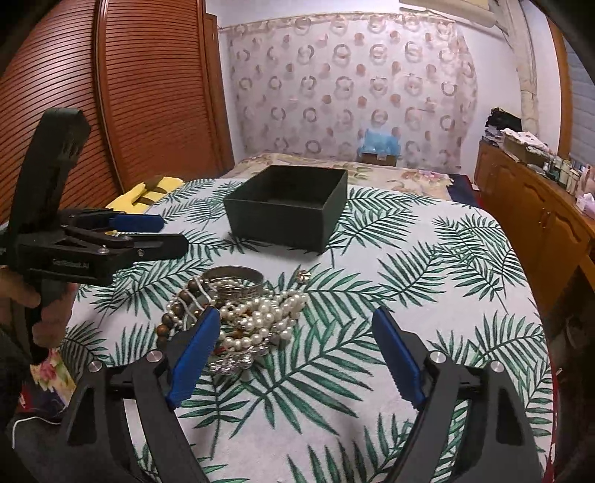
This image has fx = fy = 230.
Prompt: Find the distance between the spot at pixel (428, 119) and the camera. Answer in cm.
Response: Approx. 151.2 cm

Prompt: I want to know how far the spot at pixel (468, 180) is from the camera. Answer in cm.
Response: Approx. 106.8 cm

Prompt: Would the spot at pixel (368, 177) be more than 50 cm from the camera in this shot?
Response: Yes

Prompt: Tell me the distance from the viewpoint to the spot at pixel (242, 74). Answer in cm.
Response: Approx. 173.2 cm

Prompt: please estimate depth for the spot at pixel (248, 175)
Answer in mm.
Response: Approx. 1216 mm

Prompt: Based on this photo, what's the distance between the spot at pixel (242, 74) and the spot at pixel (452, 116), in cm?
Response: Approx. 201.5 cm

